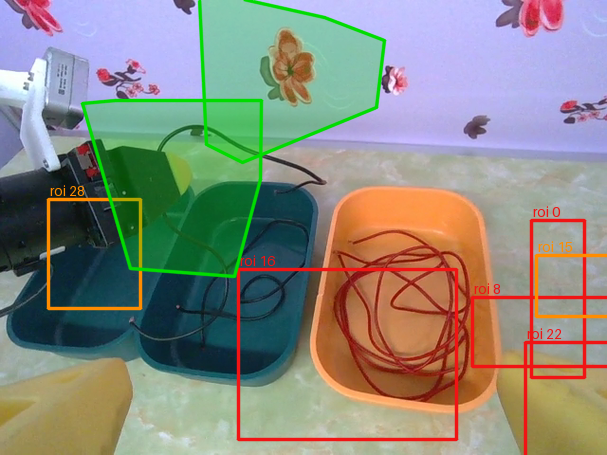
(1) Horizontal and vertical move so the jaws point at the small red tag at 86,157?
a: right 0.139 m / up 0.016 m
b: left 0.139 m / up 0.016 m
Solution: b: left 0.139 m / up 0.016 m
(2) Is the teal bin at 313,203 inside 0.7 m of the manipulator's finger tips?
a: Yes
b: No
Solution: a: Yes
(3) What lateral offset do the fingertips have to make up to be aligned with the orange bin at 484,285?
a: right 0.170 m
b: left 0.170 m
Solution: a: right 0.170 m
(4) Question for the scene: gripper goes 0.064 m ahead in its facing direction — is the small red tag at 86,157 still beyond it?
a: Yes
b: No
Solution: a: Yes
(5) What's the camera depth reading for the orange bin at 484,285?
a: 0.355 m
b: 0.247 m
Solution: a: 0.355 m
